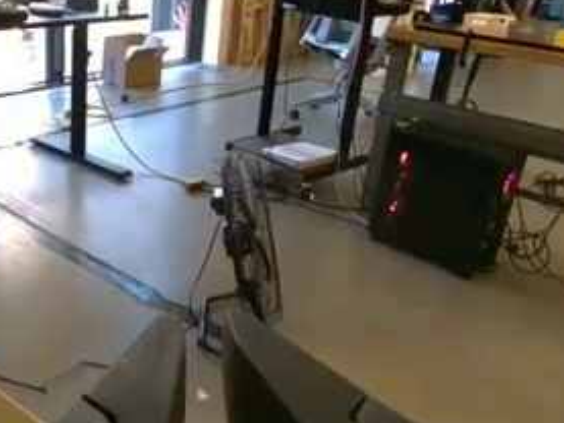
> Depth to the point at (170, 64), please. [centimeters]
538.0 centimeters
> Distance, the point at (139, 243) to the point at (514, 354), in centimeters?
136.2 centimeters
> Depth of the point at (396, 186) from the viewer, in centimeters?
284.7 centimeters
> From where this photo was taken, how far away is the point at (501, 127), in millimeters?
2683 millimeters
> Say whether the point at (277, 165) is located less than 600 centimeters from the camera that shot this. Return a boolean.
true
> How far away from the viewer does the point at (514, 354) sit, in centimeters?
226.8 centimeters
